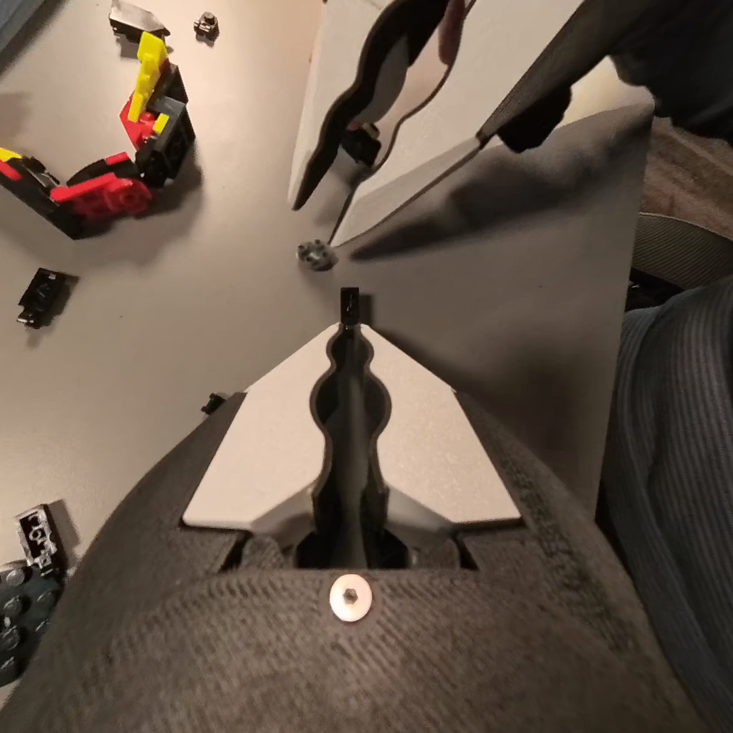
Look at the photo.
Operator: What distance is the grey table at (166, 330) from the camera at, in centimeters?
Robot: 13.4 centimeters
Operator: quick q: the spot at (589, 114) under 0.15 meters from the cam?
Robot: no
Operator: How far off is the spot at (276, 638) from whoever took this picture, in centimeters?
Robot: 4.6 centimeters
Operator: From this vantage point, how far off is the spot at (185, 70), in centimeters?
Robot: 16.5 centimeters
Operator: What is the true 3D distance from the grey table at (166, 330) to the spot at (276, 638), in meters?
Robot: 0.122 meters
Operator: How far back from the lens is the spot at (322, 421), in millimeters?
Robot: 99 millimeters
